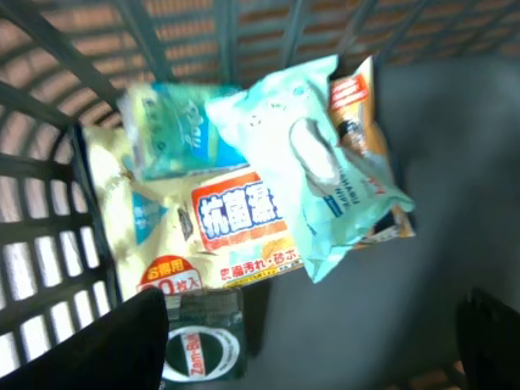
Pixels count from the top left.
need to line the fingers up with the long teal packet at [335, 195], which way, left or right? From what I can see, right.
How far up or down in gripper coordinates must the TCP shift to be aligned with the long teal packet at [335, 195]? Shift 3.8 cm down.
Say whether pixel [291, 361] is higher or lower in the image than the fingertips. Pixel [291, 361] is lower in the image.
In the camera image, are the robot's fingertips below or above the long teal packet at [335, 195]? In the camera image, the robot's fingertips are below the long teal packet at [335, 195].
